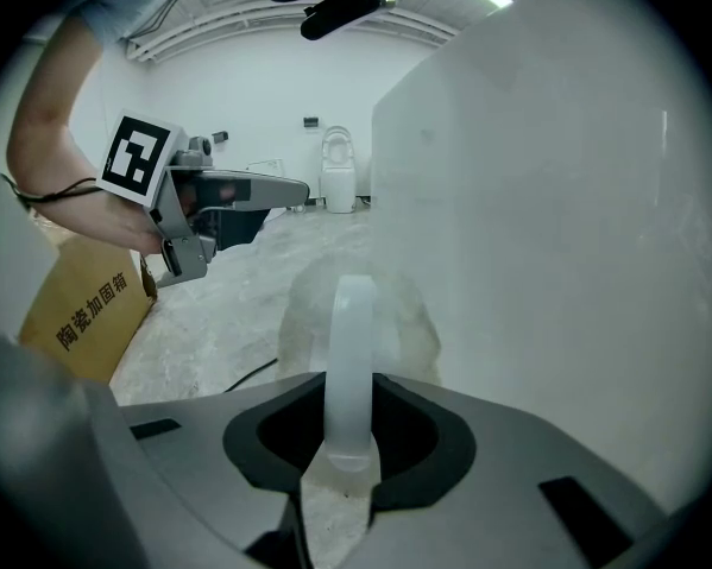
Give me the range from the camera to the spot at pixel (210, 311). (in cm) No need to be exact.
58 cm.
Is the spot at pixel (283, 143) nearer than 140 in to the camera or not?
Yes.
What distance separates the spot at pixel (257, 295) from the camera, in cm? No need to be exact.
69 cm.
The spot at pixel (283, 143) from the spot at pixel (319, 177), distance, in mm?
656 mm.
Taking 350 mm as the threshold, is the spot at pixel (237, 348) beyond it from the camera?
Yes.
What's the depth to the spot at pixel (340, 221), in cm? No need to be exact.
172 cm.
